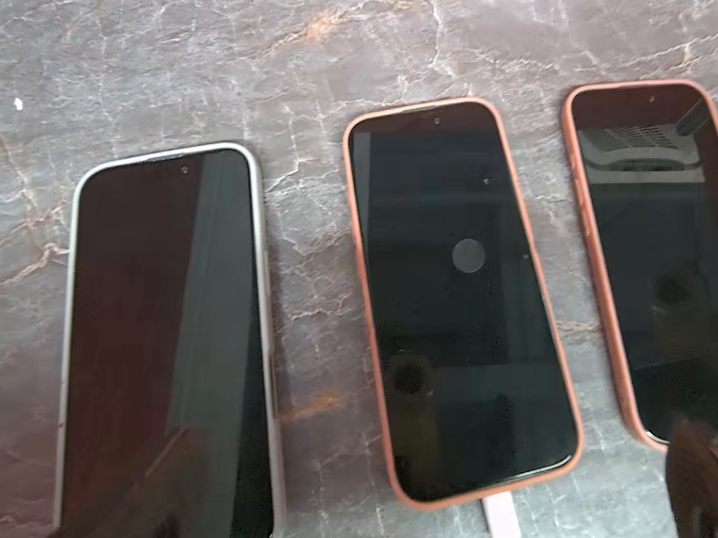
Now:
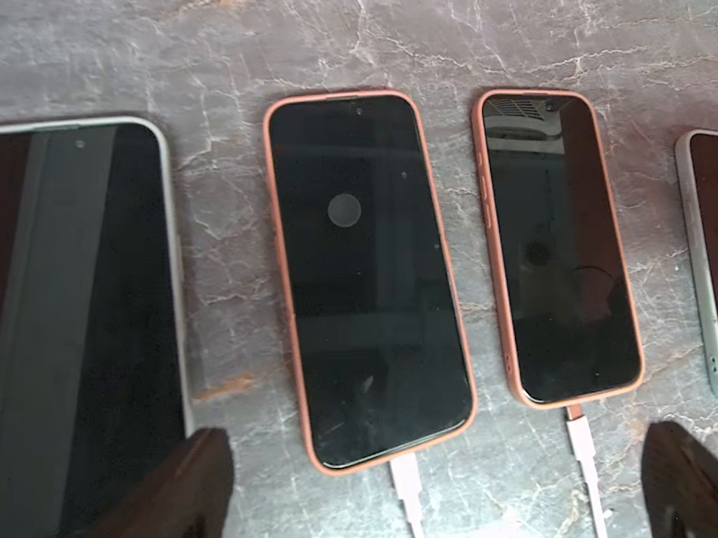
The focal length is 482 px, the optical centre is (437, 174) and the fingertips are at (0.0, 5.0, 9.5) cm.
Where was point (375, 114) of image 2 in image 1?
[456, 125]
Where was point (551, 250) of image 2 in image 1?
[687, 287]
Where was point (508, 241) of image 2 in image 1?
[612, 250]
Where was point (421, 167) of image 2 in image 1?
[505, 173]
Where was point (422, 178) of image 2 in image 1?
[506, 184]
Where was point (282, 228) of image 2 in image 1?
[361, 243]
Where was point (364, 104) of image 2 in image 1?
[441, 114]
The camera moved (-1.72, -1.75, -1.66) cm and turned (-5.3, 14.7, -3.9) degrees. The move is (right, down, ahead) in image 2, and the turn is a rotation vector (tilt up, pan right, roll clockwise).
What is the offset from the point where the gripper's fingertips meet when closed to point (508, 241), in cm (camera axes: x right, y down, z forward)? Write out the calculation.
In image 1: (612, 250)
Lens distortion: small
Corrected for the turn = (612, 250) rotated by (5.3, -14.7, 3.9) degrees = (477, 209)
Shift in y = 209 - 241 = -32 px
Pixels from centre = 209 - 174 = 35 px
Depth = (focal length · move down - pixels from centre · move ahead) / shift = (482 · (-1.75) - 35 · (-1.66)) / (-32) = (-843.5 - (-58.1)) / (-32) = -785.4 / (-32) = 24.5 cm
Right of the camera ≈ 3.7 cm
Down from the camera ≈ 3.2 cm
Offset = (right, down, depth) - fingertips = (3.7, 3.2, 24.5) - (0.0, 5.0, 9.5) = (3.7, -1.8, 15.0) cm
Would the fingertips close on that exact spot? no
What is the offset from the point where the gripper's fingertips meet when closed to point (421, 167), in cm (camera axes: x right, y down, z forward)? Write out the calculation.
In image 1: (505, 173)
Lens distortion: small
Corrected for the turn = (505, 173) rotated by (5.3, -14.7, 3.9) degrees = (382, 129)
Shift in x = 382 - 421 = -39 px
Pixels from centre = 382 - 437 = -55 px
Depth = (focal length · move right - pixels from centre · move ahead) / shift = (482 · (-1.72) - (-55) · (-1.66)) / (-39) = (-829.04 - 91.3) / (-39) = -920.34 / (-39) = 23.6 cm
Right of the camera = (x - centre x) · depth / focal length = (421 - 437) · 23.6 / 482 = -0.8 cm
Down from the camera = (y - centre y) · depth / focal length = (167 - 174) · 23.6 / 482 = -0.3 cm
Offset = (right, down, depth) - fingertips = (-0.8, -0.3, 23.6) - (0.0, 5.0, 9.5) = (-0.8, -5.3, 14.1) cm
Would the fingertips close on that exact spot? no
